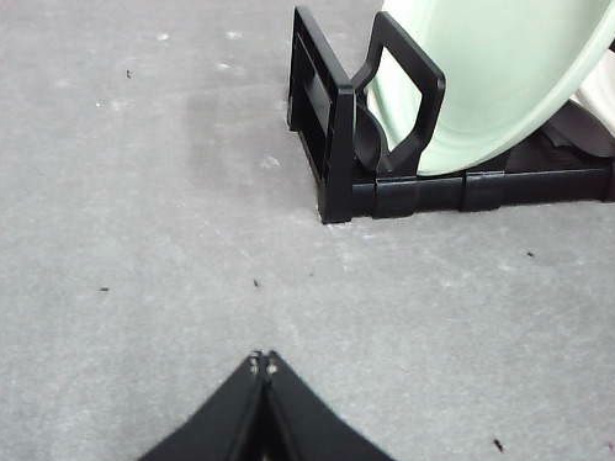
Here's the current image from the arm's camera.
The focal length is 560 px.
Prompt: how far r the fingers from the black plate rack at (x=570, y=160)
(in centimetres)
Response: 28.7 centimeters in a straight line.

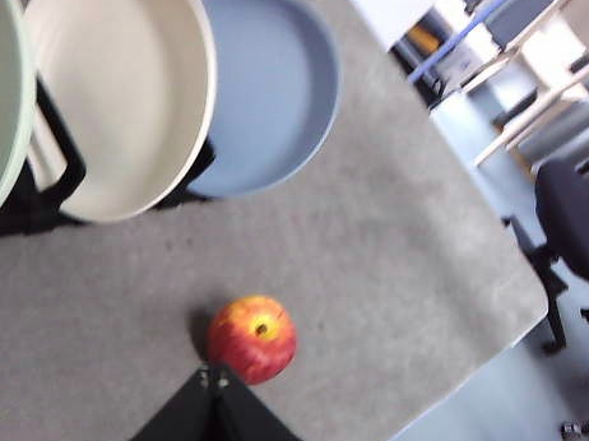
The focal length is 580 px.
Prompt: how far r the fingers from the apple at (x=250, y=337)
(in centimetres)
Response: 32.5 centimeters in a straight line.

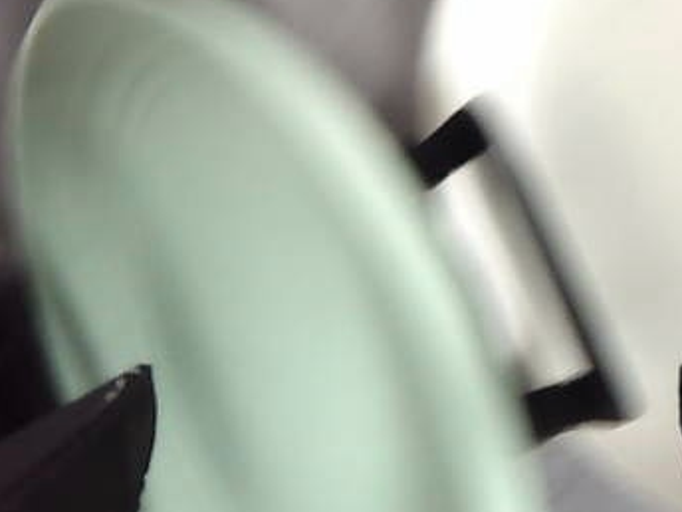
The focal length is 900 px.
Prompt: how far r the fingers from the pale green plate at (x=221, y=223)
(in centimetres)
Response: 9.5 centimeters in a straight line.

